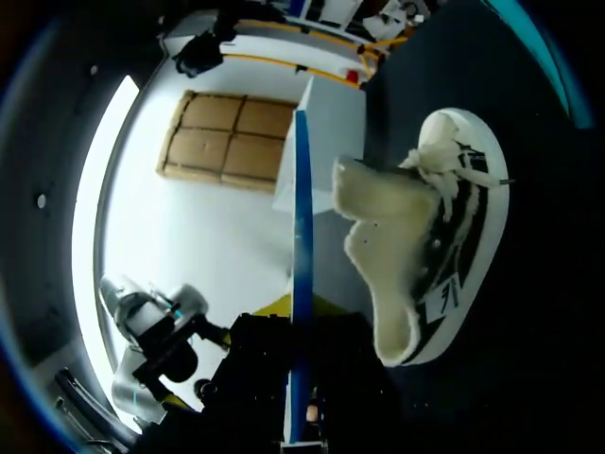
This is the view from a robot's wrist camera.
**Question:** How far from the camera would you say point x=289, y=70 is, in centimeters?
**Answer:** 163 cm

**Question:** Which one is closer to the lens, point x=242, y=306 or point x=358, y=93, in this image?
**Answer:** point x=358, y=93

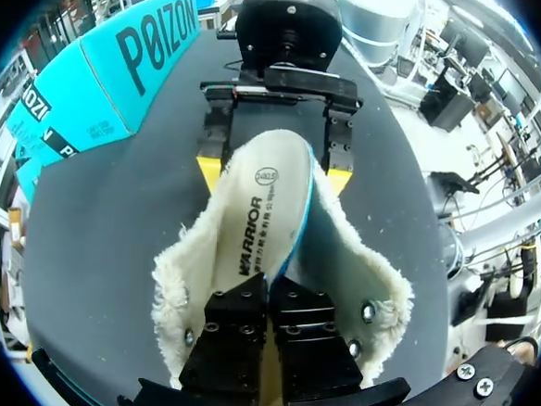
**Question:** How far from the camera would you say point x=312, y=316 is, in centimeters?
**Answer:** 7 cm

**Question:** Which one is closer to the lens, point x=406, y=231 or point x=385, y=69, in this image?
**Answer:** point x=406, y=231

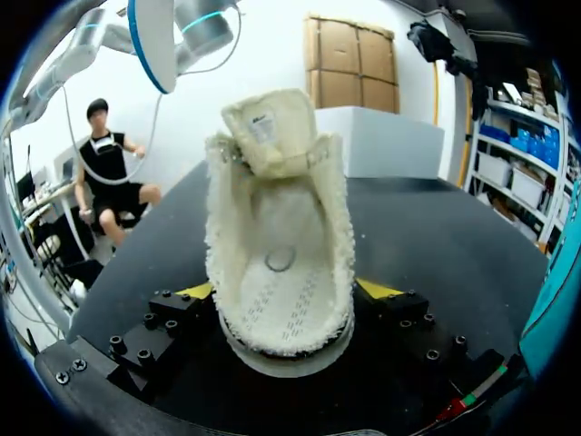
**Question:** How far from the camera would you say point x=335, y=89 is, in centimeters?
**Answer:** 120 cm

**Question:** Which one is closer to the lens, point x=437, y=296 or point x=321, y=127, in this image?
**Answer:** point x=437, y=296

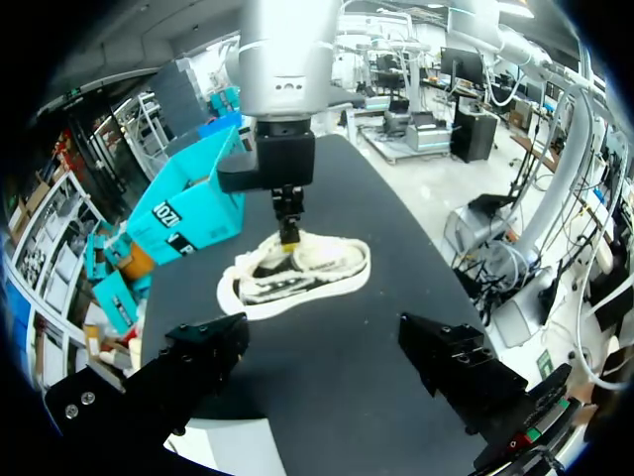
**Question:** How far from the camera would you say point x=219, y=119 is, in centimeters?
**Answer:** 119 cm

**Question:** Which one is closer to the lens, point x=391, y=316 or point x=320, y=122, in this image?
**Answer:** point x=391, y=316

